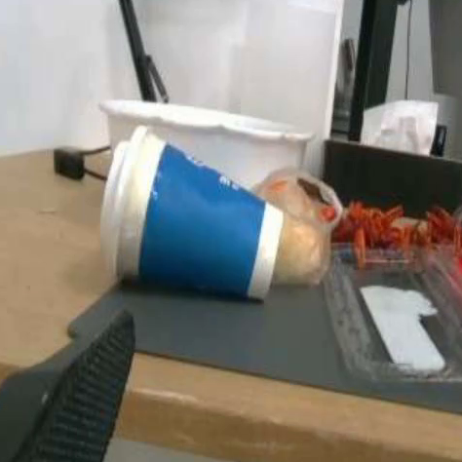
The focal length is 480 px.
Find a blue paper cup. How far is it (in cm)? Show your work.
Position in the image: (181, 226)
Endpoints: (105, 197), (280, 229)
Span in pixels = √((280 - 105)² + (229 - 197)²) = 178 px
True span ≈ 12.2 cm
Depth = focal length × true span / span in pixels = 480 × 12.2 / 178 = 32.9 cm
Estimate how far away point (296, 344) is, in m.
0.308
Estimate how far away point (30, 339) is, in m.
0.274
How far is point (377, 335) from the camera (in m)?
0.330
